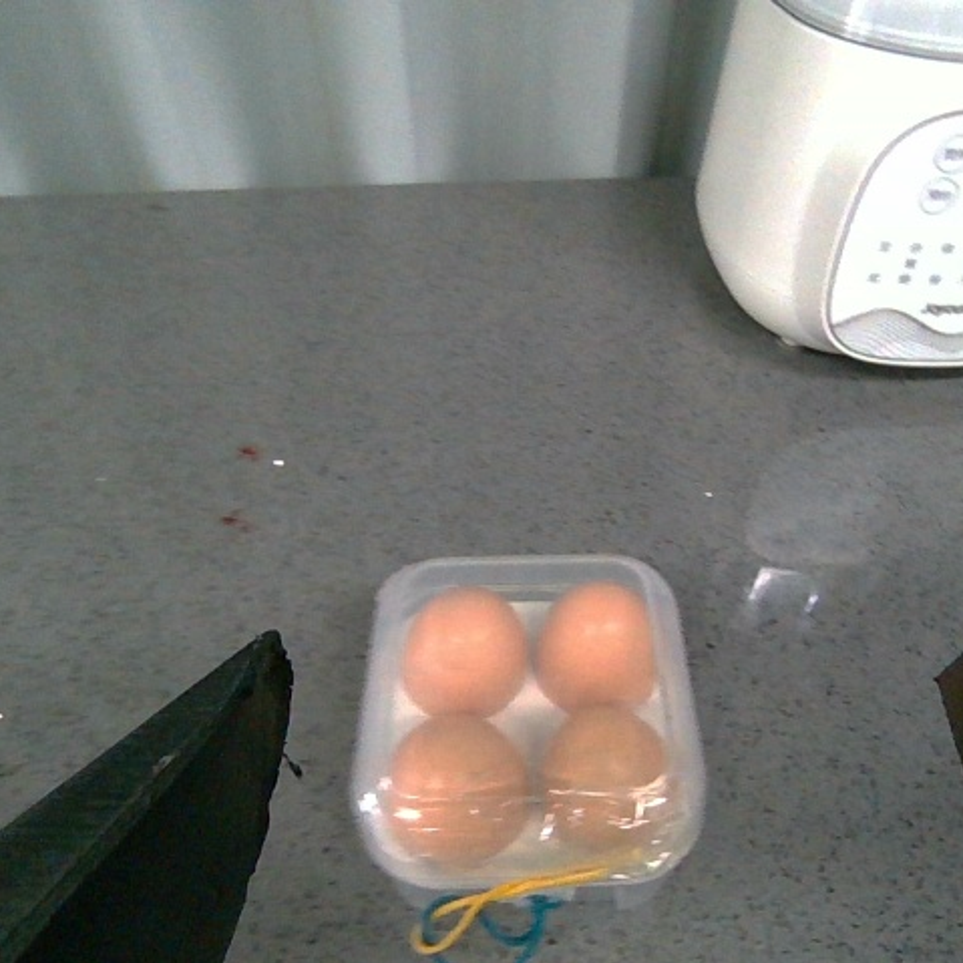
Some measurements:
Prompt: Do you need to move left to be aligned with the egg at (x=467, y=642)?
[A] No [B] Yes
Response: [B]

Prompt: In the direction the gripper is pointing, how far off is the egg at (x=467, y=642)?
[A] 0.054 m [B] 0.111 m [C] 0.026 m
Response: [B]

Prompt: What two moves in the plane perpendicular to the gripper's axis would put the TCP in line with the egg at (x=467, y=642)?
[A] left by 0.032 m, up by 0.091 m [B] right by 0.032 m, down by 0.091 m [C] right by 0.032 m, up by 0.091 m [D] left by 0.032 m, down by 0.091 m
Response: [D]

